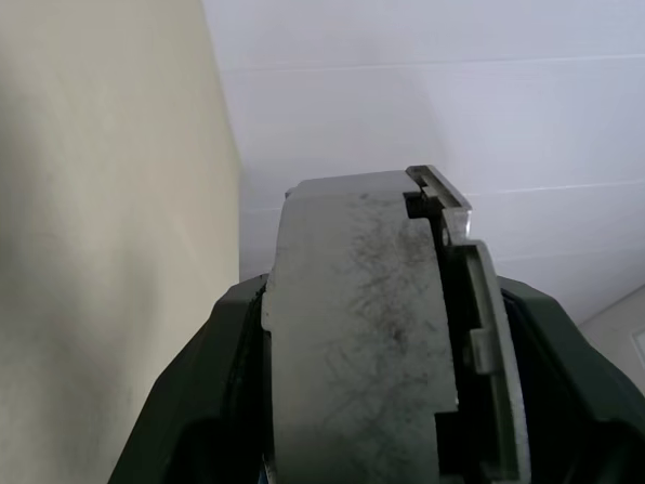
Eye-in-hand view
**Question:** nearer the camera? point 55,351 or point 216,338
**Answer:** point 216,338

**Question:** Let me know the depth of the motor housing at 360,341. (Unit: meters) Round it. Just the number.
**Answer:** 0.07

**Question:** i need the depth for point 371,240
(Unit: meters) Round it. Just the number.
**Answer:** 0.08

